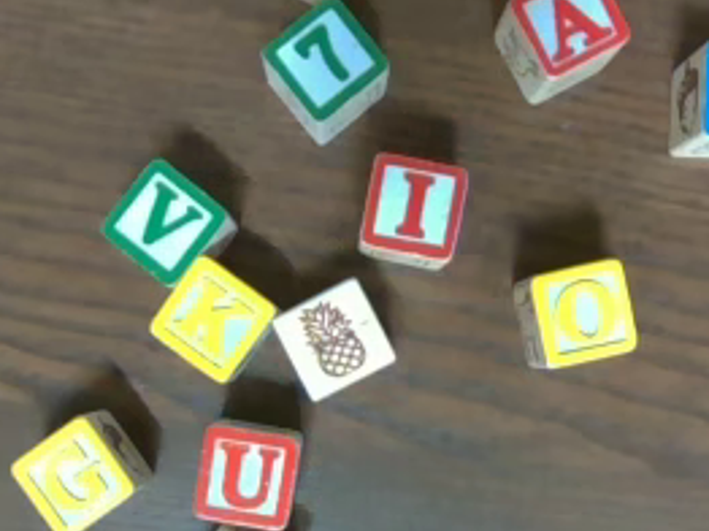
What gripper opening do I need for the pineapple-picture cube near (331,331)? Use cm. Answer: 3.0
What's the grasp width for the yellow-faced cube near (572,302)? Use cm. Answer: 3.4
